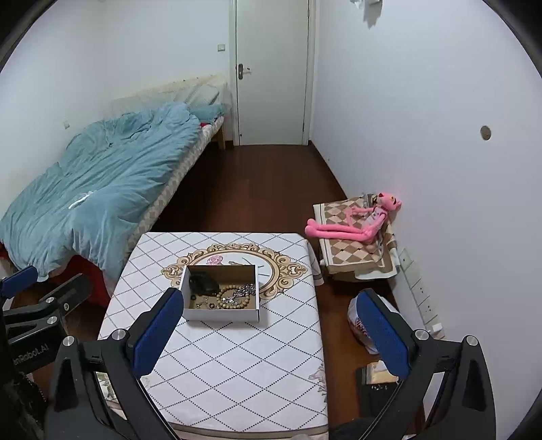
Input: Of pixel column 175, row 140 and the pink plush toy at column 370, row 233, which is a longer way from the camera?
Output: Pixel column 175, row 140 is the more distant one.
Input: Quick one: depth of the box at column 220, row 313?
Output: I'd say 0.414 meters.
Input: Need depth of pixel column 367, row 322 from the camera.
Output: It's 0.094 meters away.
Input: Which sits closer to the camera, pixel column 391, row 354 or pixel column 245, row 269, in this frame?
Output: It's pixel column 391, row 354.
